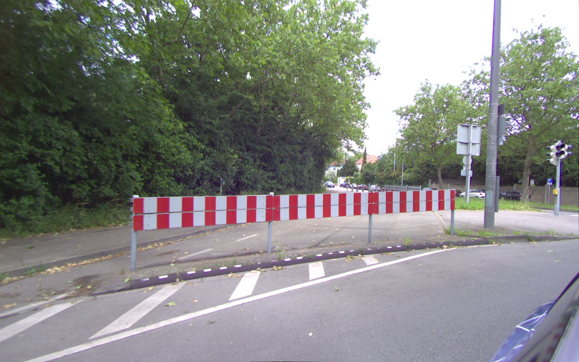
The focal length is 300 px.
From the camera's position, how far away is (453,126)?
89.2ft

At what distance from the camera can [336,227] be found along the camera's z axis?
9546 mm

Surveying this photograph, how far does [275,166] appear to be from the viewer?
62.7ft

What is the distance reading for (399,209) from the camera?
7188 mm

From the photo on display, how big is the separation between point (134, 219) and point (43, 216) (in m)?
4.48

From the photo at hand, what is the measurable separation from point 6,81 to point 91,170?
2560mm

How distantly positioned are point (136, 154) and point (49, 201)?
8.72ft

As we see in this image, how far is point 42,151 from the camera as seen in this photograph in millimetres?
6951

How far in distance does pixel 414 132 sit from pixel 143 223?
121 ft

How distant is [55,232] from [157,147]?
3.73 m

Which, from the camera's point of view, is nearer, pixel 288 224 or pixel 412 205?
pixel 412 205

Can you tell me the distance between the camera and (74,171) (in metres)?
8.12

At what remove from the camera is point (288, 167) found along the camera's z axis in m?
20.8

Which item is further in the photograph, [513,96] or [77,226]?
[513,96]

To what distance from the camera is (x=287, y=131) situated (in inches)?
888

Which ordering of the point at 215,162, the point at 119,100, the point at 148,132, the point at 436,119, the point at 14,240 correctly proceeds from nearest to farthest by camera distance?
the point at 14,240 < the point at 119,100 < the point at 148,132 < the point at 215,162 < the point at 436,119

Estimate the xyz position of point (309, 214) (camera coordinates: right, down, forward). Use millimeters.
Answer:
(505, 744, 6315)

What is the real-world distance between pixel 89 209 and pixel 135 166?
1707 mm

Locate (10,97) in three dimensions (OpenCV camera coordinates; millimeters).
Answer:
(-5743, -1605, 6237)

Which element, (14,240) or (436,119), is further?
(436,119)

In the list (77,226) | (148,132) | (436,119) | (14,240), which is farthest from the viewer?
(436,119)

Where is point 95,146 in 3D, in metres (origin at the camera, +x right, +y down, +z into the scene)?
(-5.15, -0.82, 8.10)

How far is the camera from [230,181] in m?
14.5
